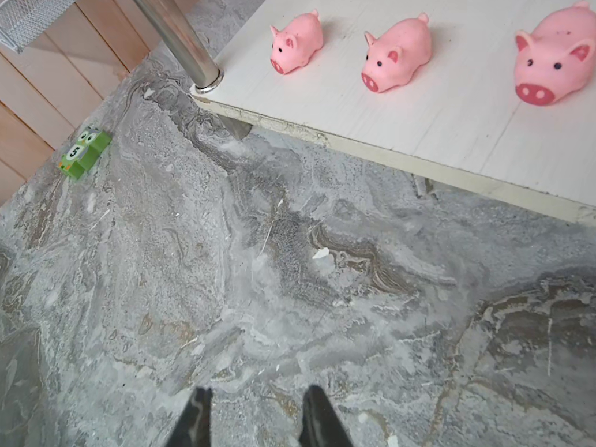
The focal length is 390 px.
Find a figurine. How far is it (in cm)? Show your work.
Location: (557, 52)
Opposite edges: (540, 23), (576, 90)
Apparent span = √((576 − 540)² + (90 − 23)²) = 76 px
Physical span ≈ 3.6 cm
Distance = focal length × physical span ÷ apparent span = 390 × 3.6 ÷ 76 = 18.5 cm
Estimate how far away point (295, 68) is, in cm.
31.7
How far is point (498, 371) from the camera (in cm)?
19.9
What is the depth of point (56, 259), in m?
0.436
